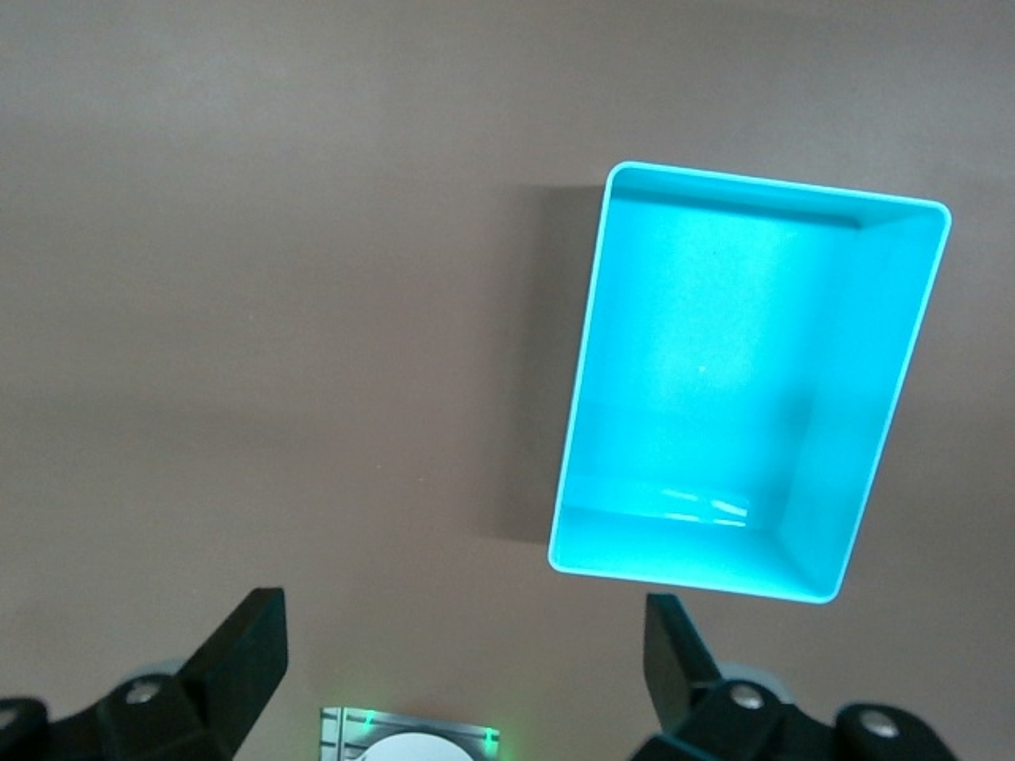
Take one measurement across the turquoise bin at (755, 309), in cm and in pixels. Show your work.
Real size ~ 25.2 cm
Opposite edges: (579, 360), (893, 409)
Size in pixels = sqrt((893 - 579)**2 + (409 - 360)**2) = 318 px
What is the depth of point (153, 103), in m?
0.517
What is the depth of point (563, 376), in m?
0.567
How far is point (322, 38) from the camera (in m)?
0.501
